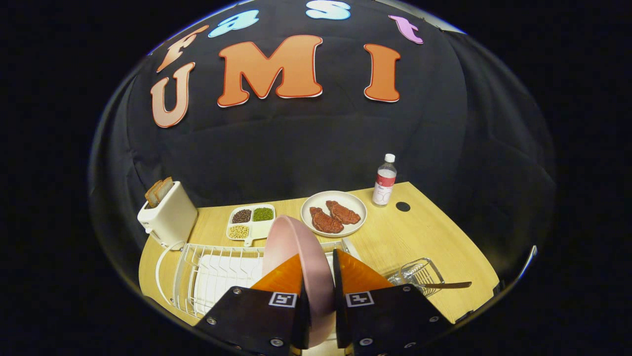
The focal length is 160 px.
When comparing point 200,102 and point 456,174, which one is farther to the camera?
point 456,174

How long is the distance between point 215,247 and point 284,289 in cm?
30.5

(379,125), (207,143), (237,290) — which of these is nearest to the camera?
(237,290)

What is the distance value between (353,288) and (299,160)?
0.53 metres

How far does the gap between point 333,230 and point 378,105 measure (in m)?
0.51

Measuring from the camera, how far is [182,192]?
14.70 inches

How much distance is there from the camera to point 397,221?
43.8 cm

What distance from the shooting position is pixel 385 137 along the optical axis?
1.877 feet

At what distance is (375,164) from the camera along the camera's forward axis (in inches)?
25.02

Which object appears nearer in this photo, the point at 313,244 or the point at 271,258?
the point at 313,244

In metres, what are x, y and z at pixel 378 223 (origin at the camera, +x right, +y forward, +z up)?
(0.171, 0.441, -0.129)

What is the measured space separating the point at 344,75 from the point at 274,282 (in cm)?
59.4

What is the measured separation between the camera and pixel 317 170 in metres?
0.60

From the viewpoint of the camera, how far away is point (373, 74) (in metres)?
0.41

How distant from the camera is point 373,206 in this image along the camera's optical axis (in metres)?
0.51

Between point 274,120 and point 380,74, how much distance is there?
1.408 ft

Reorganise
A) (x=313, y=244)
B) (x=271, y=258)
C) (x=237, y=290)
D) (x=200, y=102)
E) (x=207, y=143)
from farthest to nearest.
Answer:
(x=207, y=143) > (x=200, y=102) > (x=271, y=258) > (x=313, y=244) > (x=237, y=290)

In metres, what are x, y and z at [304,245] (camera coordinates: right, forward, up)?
(-0.011, 0.112, -0.052)

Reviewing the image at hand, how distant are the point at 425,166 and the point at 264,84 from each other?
30.62 inches

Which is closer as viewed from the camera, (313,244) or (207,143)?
(313,244)

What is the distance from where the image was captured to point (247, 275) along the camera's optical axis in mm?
278

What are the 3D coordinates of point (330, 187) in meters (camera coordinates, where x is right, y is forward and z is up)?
(0.039, 0.653, -0.011)

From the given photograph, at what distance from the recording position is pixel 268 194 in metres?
0.62
